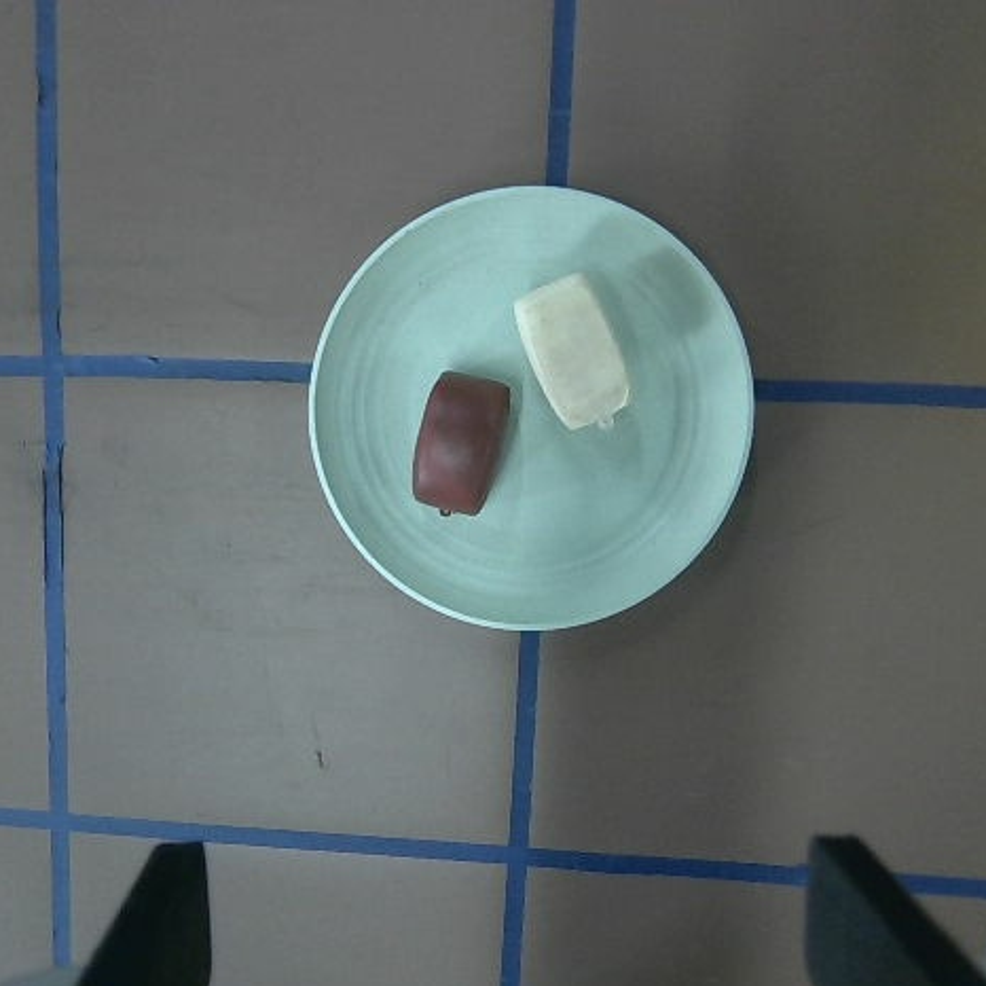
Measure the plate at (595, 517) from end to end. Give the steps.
Actual size ~ 19.9 cm
Edge pixels: (309, 408), (752, 408)
Size in pixels = 752 - 309 = 443 px
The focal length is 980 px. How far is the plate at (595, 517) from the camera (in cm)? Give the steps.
Depth = focal length * actual size / size in pixels = 980 * 19.9 / 443 = 44.0 cm
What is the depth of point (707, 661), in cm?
47.6
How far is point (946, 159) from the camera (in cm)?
43.5
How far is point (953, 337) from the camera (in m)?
0.445
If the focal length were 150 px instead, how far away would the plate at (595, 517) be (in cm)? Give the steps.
Depth = focal length * actual size / size in pixels = 150 * 19.9 / 443 = 6.7 cm
